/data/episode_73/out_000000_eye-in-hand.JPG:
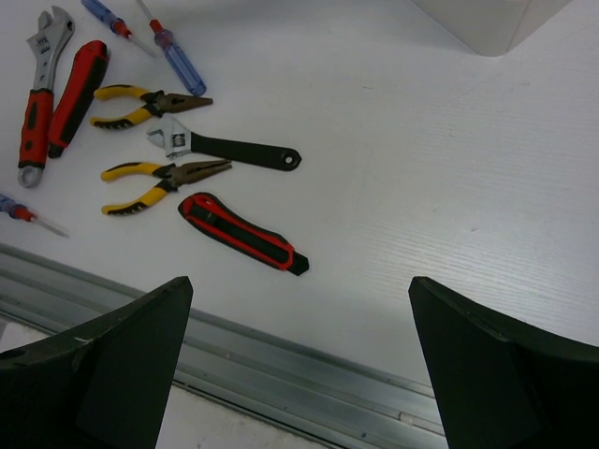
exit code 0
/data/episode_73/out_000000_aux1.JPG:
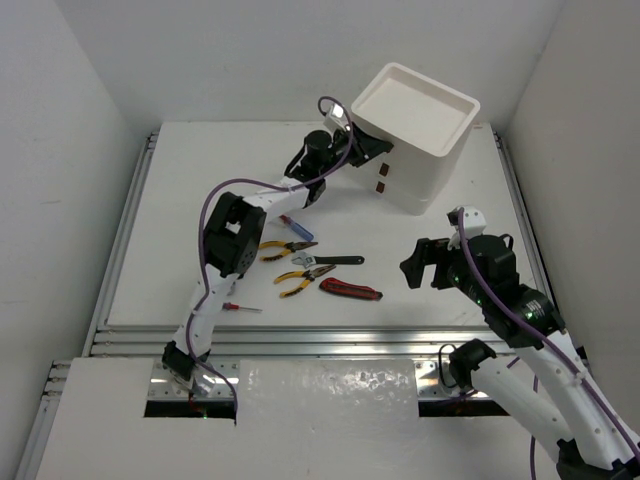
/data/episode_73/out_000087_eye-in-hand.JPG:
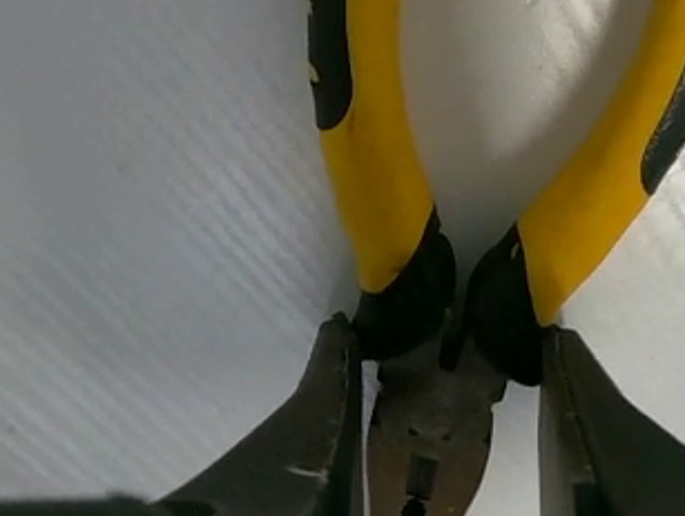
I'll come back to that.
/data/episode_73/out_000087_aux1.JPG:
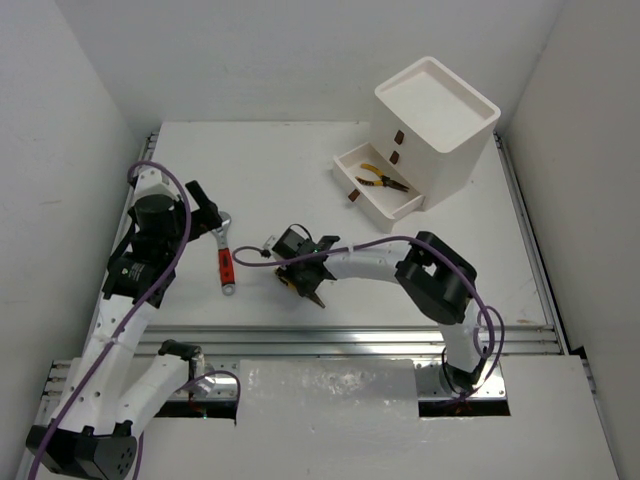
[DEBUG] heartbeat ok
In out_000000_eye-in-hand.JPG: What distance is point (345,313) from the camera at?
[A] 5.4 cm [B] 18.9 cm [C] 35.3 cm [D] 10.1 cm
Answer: [C]
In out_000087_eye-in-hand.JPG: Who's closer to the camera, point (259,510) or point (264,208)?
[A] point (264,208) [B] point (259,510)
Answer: [B]
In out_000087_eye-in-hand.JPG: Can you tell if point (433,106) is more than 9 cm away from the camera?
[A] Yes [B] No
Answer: [A]
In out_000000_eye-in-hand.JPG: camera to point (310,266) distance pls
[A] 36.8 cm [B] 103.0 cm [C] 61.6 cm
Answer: [A]
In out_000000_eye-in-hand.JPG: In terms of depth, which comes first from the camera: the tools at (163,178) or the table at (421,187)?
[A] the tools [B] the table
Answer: [B]
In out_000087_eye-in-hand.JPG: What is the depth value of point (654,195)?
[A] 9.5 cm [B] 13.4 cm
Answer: [B]
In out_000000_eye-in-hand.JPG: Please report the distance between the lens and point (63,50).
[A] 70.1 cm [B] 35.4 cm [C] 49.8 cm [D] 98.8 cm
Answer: [C]
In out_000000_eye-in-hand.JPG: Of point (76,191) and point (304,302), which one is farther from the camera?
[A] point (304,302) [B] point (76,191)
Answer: [B]
